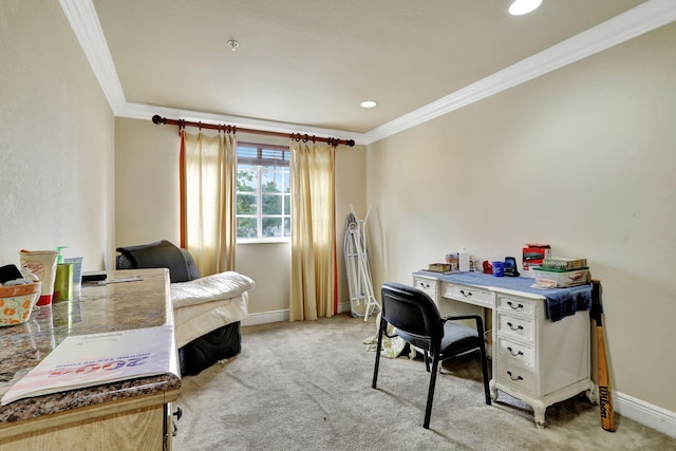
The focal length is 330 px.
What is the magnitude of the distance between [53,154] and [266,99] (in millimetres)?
2017

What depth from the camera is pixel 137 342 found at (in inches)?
29.3

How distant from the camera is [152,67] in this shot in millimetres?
2559

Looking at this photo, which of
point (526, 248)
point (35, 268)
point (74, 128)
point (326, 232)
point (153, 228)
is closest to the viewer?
point (35, 268)

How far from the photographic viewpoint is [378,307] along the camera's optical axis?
169 inches

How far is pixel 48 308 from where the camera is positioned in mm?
1093

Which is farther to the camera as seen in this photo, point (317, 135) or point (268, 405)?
point (317, 135)

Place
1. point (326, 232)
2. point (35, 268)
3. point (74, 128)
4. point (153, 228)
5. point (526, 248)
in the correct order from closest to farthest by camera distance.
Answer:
point (35, 268) → point (74, 128) → point (526, 248) → point (153, 228) → point (326, 232)

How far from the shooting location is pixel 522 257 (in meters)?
2.58

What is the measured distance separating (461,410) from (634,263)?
138 centimetres

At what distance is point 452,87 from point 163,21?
7.51 feet

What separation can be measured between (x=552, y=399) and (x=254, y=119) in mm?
3728

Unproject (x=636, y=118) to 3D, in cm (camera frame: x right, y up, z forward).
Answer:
(179, 64, 198)

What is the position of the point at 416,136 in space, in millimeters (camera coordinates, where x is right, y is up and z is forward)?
(885, 998, 3715)

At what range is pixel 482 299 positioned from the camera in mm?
2367

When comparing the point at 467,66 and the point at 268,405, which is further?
the point at 467,66

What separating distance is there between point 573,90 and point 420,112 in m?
1.49

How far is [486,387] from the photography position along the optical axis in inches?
83.7

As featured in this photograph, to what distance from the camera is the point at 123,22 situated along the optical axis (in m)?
2.00

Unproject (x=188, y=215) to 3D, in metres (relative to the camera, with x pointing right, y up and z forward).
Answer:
(-1.61, 0.10, 3.56)

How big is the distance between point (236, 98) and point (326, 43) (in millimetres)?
1328

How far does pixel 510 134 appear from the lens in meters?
2.70

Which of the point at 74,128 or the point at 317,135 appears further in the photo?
the point at 317,135
